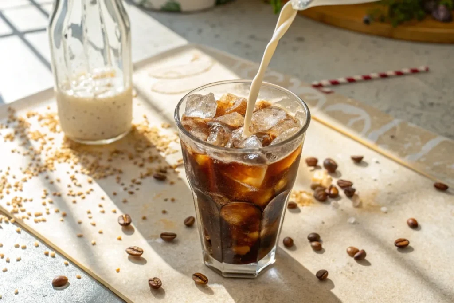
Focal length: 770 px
Range to the tall drinking glass at column 241, row 186?
A. 0.484 m B. 0.775 m
Answer:
A
Range to the glass rim at column 233, row 149?
A. 0.464 m B. 0.289 m
Answer:
A
Range to pixel column 333, row 50?
A. 2.290 m B. 0.916 m C. 1.448 m
Answer:
B
Range to the red and white striped straw at column 365, row 77?
A. 1.471 m B. 0.463 m C. 0.825 m D. 2.624 m
Answer:
C
Range to the glass base at column 240, row 267?
A. 0.534 m B. 0.953 m
Answer:
A
